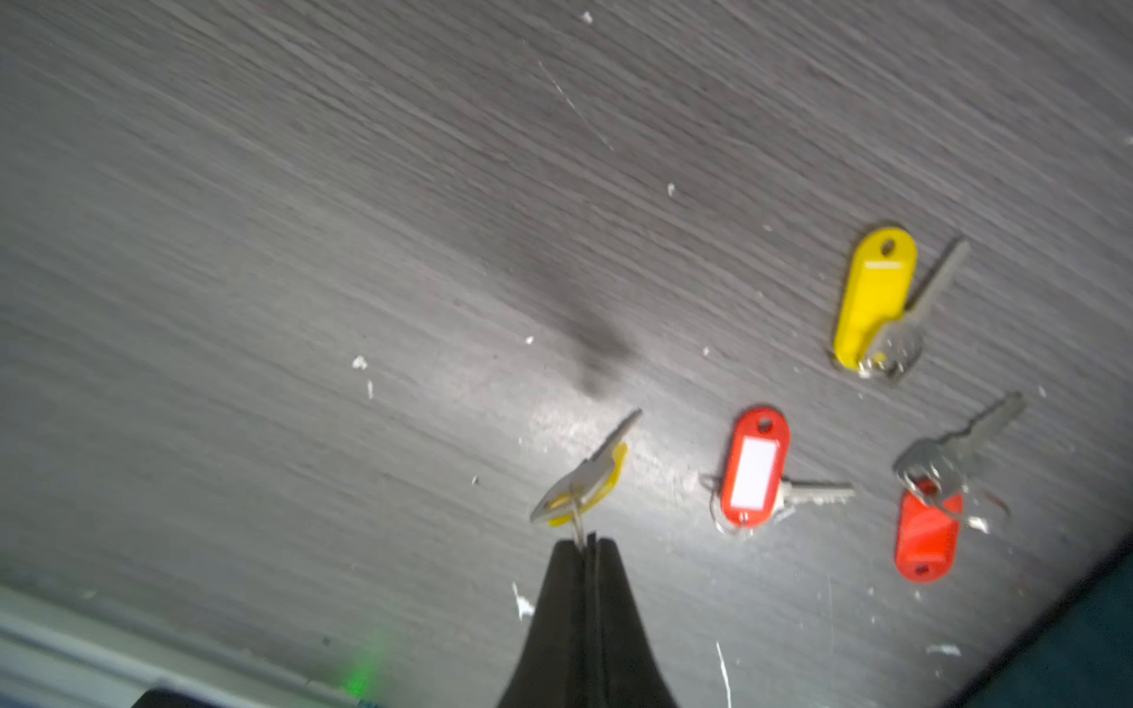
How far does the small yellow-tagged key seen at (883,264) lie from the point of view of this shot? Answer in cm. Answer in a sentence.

The small yellow-tagged key seen at (883,264) is at a depth of 13.8 centimetres.

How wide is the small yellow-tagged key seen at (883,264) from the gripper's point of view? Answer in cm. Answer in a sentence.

From the image, the width of the small yellow-tagged key seen at (883,264) is estimated at 2.3 centimetres.

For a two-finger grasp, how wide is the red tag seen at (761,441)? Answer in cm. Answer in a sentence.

To fit around the red tag seen at (761,441), the fingers should spread 2.3 centimetres.

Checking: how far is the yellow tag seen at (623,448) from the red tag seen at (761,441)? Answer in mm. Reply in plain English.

Straight-line distance, the yellow tag seen at (623,448) to the red tag seen at (761,441): 55 millimetres.

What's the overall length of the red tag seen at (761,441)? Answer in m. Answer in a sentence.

In the real world, the longest dimension of the red tag seen at (761,441) is about 0.051 metres.

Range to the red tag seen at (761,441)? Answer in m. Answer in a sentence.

The red tag seen at (761,441) sits 0.158 metres from the camera.

